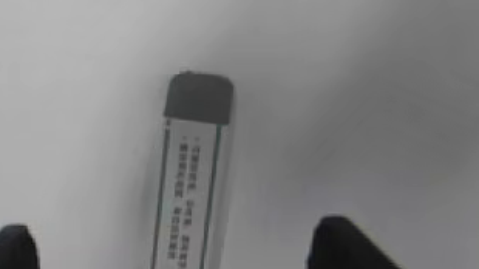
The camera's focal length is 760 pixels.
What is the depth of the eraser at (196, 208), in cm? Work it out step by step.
Real size ≈ 1.5 cm
Edges: (156, 203), (219, 211)
Apparent size = √((219 − 156)² + (211 − 203)²) = 64 px
Distance from the camera = focal length × real size ÷ apparent size = 760 × 1.5 ÷ 64 = 17.8 cm
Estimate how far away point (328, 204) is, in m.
0.189
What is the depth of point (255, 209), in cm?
19.0
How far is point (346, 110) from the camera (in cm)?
18.1
